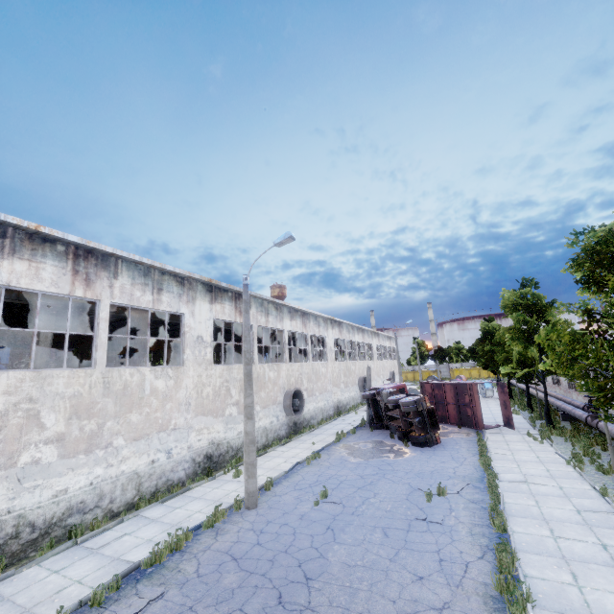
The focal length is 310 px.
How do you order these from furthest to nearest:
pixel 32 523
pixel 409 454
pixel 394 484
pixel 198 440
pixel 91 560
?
1. pixel 409 454
2. pixel 198 440
3. pixel 394 484
4. pixel 32 523
5. pixel 91 560

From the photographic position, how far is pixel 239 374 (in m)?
18.5

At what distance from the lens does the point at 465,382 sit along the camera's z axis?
23125 mm

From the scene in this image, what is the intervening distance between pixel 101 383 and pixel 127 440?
2.54m

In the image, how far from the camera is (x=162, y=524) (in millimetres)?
10516

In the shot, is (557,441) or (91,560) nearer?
(91,560)

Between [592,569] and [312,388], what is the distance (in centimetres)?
2083

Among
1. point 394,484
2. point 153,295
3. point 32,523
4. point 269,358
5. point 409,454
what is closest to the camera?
point 32,523

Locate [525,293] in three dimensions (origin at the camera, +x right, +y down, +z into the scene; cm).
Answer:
(1461, -93, 2055)

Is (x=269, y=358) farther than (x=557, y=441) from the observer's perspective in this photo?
Yes

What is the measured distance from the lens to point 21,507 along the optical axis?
9047mm

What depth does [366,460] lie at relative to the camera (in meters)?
16.1

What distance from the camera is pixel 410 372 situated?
246 feet

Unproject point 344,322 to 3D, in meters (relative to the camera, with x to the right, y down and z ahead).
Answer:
(4.48, 1.87, 36.28)

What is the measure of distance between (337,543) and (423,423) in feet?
36.8

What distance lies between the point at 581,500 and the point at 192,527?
12.9 m

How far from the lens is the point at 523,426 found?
21.3 meters

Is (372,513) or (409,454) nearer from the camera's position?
(372,513)

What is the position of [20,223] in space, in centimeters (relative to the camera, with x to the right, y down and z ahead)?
(-901, -264, 966)

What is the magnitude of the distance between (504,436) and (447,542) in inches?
541

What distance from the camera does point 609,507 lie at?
9.61 meters

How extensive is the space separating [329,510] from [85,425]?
908 cm

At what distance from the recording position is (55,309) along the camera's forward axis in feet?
42.2
